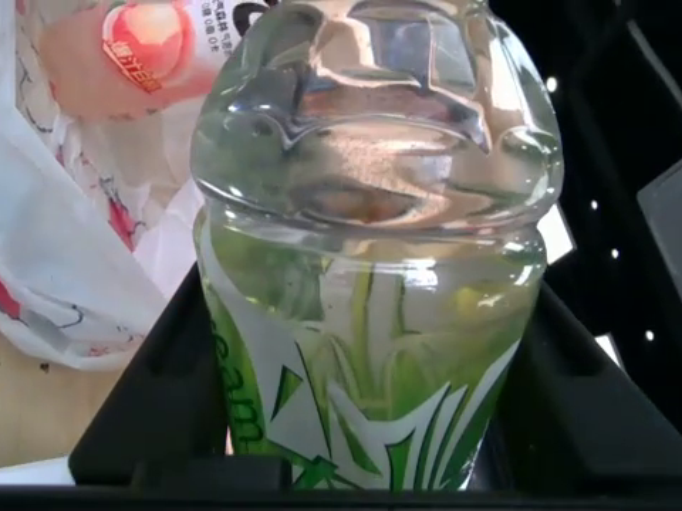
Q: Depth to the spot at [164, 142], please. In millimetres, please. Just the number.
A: 368
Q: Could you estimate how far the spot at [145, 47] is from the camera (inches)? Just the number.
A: 10.1
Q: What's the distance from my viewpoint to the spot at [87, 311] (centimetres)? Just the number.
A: 19.4
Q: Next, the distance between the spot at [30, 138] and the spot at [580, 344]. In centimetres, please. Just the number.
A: 17.7
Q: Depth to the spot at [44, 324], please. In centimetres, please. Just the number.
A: 17.9
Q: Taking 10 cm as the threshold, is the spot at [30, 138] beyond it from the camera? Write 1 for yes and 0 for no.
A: 1
